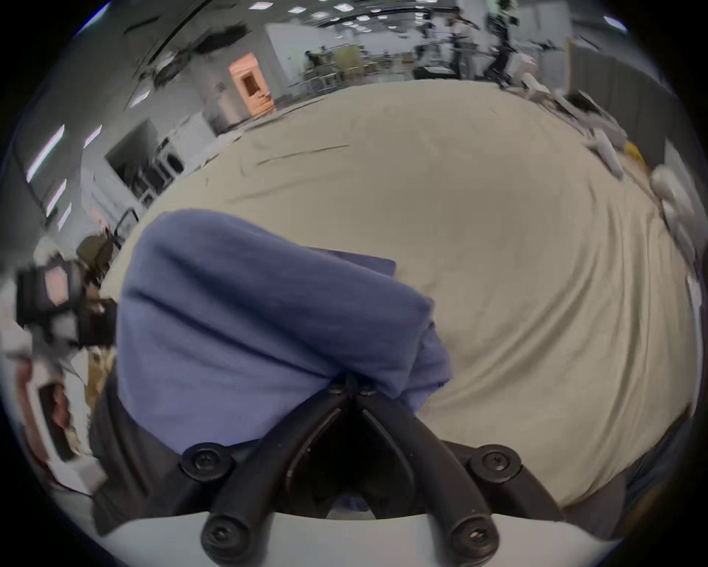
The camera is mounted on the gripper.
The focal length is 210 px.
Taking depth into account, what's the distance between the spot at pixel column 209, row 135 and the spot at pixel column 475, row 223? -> 309.6 cm
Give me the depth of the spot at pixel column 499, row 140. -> 18.2 cm
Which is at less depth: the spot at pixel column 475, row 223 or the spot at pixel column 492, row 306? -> The spot at pixel column 492, row 306
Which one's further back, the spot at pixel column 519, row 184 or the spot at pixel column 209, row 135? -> The spot at pixel column 209, row 135
